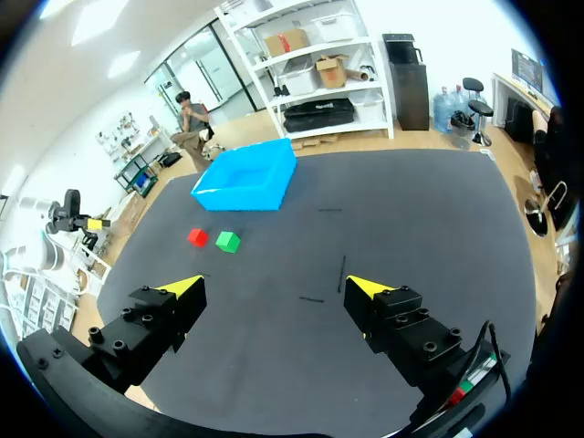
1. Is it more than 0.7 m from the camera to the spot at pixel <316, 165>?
no
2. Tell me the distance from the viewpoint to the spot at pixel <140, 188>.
~3.34 m
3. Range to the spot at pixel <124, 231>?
~2.49 m
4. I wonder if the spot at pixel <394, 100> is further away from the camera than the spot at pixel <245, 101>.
no
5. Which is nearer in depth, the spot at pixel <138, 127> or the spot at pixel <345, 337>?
the spot at pixel <345, 337>
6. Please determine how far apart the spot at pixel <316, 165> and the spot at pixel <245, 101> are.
~3.71 m
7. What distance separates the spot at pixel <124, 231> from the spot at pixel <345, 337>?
~3.60 m
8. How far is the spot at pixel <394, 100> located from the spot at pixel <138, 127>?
~5.26 m
